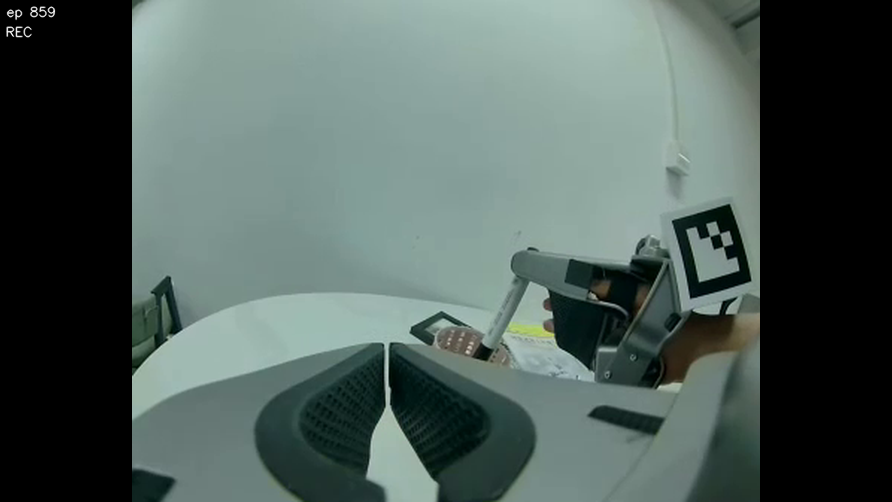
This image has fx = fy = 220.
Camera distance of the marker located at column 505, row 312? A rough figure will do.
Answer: 9 in
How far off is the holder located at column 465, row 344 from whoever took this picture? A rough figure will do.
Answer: 11 in
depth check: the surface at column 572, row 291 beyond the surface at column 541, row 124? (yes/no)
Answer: no
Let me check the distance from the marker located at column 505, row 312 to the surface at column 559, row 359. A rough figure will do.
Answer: 12 in
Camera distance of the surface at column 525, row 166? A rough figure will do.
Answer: 22 in
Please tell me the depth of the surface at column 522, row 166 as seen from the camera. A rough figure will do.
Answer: 22 in
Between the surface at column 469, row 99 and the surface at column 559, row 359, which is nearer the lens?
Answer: the surface at column 559, row 359
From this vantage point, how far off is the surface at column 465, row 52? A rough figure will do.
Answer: 19 in
